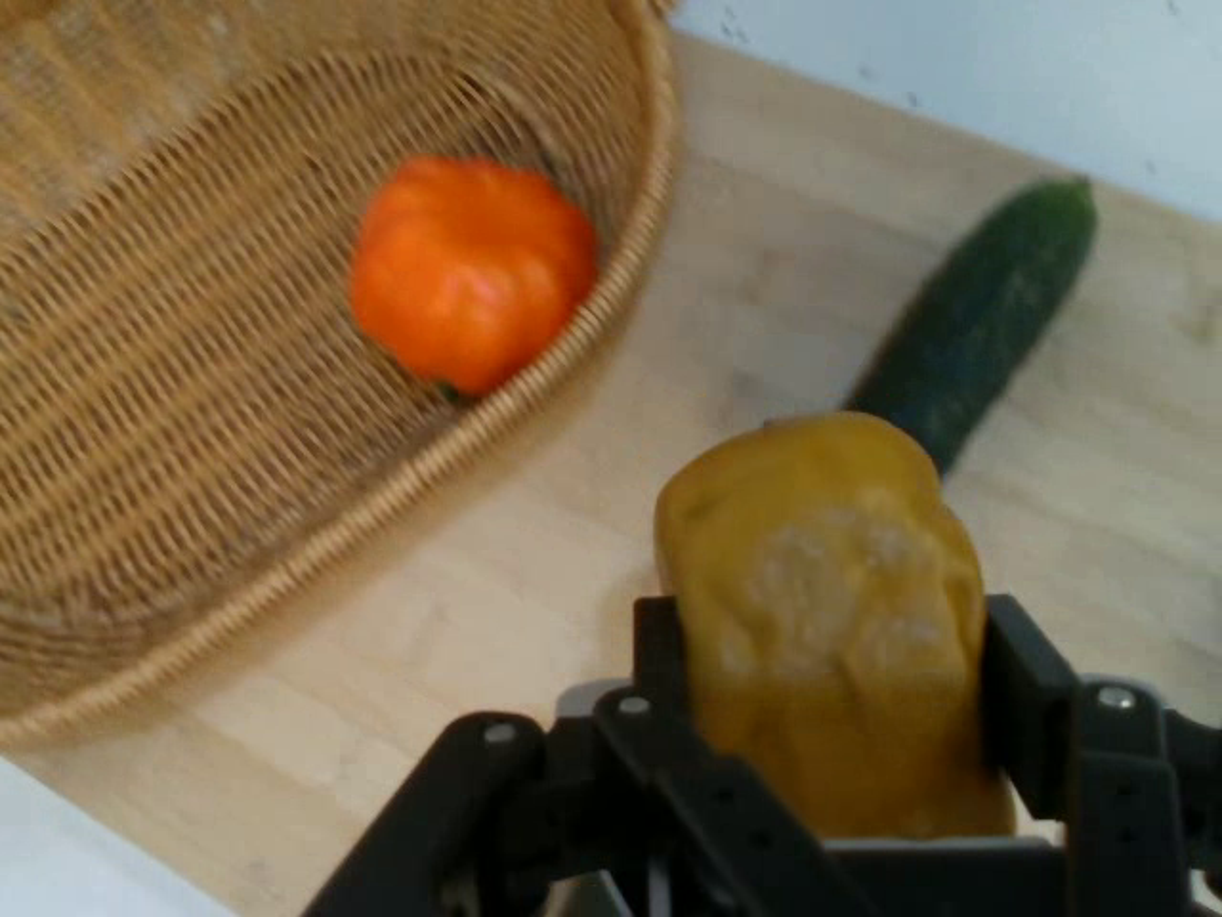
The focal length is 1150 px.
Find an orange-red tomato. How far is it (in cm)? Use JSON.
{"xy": [470, 268], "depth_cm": 34.4}
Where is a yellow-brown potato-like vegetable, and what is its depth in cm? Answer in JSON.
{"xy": [829, 621], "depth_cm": 15.9}
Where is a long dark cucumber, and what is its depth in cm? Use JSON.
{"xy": [976, 316], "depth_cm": 36.1}
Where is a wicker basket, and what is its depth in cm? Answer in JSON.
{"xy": [210, 478], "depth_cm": 40.8}
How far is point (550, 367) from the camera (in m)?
0.331
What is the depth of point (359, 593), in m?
0.406
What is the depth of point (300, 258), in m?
0.431
